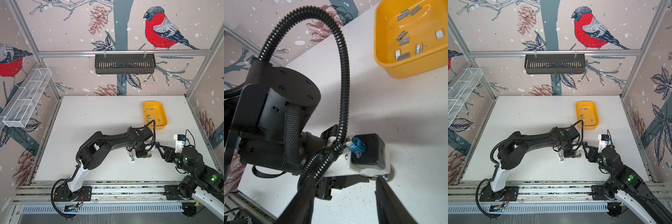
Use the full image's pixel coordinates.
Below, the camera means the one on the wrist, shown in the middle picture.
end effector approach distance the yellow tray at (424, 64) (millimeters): 184
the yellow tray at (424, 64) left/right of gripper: right
